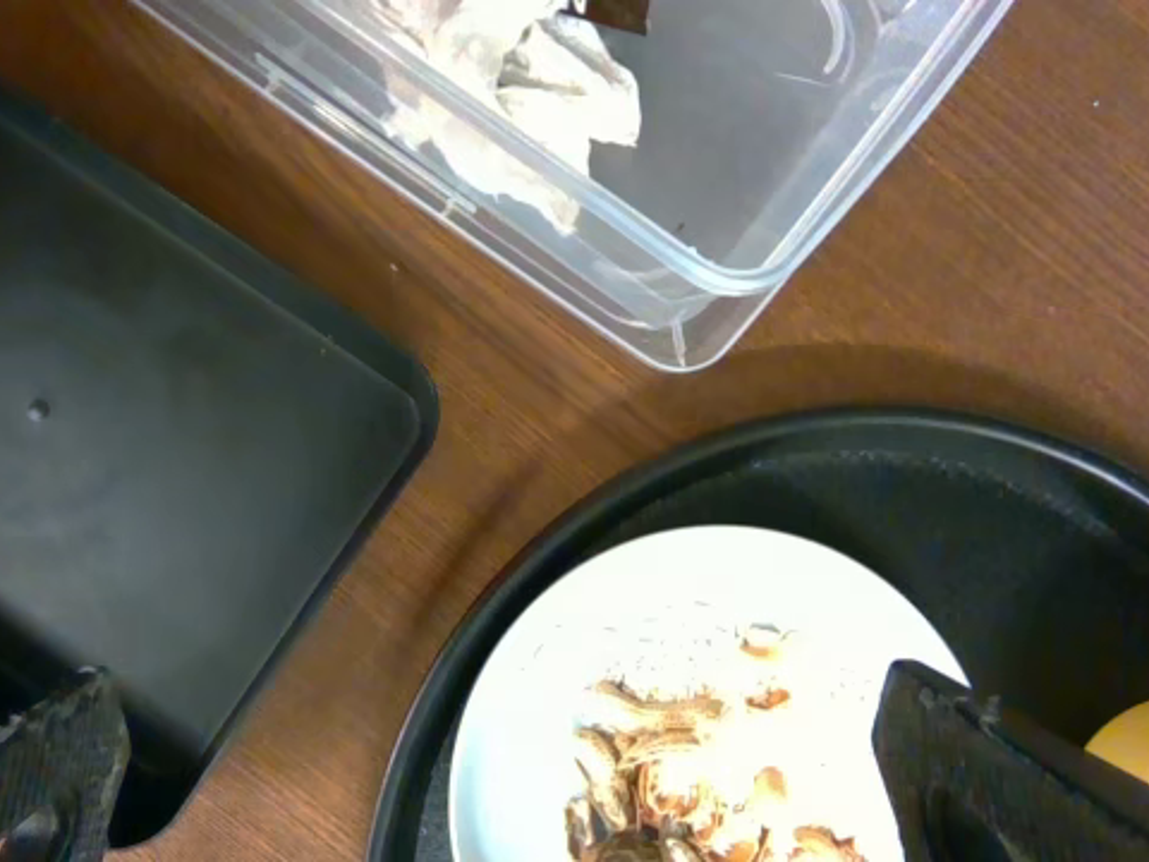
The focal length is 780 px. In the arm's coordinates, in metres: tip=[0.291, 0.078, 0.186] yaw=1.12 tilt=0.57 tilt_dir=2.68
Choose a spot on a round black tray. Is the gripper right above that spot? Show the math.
Round black tray: at (1083, 587)
Going straight down, the gripper lands at: (499, 586)
Offset right in the image ≈ 0.219 m
Offset up in the image ≈ 0.000 m
Image right, in the arm's axes = (cos(yaw), sin(yaw)) = (cos(1.12), sin(1.12)) = (0.436, 0.900)
Image up, in the arm's axes = (-sin(yaw), cos(yaw)) = (-0.900, 0.436)
Move = offset right × image right + offset up × image up = 0.219 × (0.436, 0.900) + 0.000 × (-0.900, 0.436) = (0.095, 0.197) m
Target = tip + move = (0.291, 0.078) + (0.095, 0.197) = (0.386, 0.275) m
Distance to move = √(0.095² + 0.197²) = 0.219 m
Lined up (within 0.02 m)? 0.219 ≥ 0.02, so no
